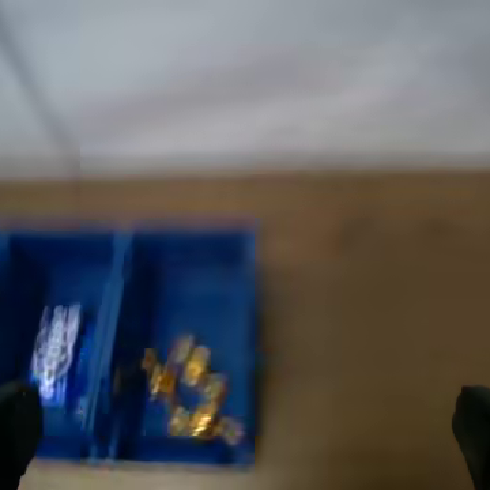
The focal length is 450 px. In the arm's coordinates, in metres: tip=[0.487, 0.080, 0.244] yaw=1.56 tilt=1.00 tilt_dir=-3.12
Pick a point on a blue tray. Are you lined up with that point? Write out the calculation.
Blue tray: pixel (159, 285)
Spot straight below the gripper: (268, 461)
Error right in the image ~ -0.095 m
Error up in the image ~ 0.137 m
Image right, in the arm's axes = (cos(yaw), sin(yaw)) = (cos(1.56), sin(1.56)) = (0.011, 1.000)
Image up, in the arm's axes = (-sin(yaw), cos(yaw)) = (-1.000, 0.011)
Move = error right * image right + error up * image up = -0.095 * (0.011, 1.000) + 0.137 * (-1.000, 0.011) = (-0.138, -0.093) m
New position = tip + move = (0.487, 0.080) + (-0.138, -0.093) = (0.349, -0.013) m
Length of the move = sqrt((-0.138)**2 + (-0.093)**2) = 0.166 m
Lined up (within 0.02 m)? 0.166 >= 0.02, so no
